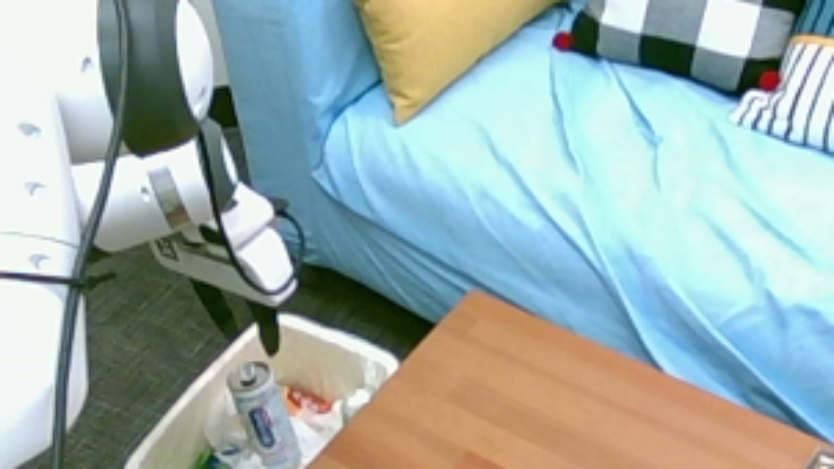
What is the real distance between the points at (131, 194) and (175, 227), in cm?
5.2
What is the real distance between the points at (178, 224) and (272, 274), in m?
0.139
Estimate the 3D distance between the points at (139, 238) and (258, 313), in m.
0.215
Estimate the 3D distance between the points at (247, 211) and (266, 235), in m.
0.032
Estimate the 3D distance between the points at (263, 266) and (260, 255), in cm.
1.2
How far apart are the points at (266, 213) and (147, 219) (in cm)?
15.1
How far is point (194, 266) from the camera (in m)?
1.193
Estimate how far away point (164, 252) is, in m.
1.218
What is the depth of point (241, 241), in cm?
109.0
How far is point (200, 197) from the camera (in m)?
0.990
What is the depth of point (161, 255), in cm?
122.6
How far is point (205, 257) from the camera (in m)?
1.165
